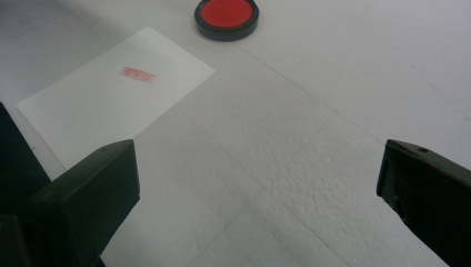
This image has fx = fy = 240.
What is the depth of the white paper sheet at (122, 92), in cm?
21.0
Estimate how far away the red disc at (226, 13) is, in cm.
25.4
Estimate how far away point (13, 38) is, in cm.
25.8
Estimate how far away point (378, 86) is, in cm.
21.9
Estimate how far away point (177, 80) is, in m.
0.226
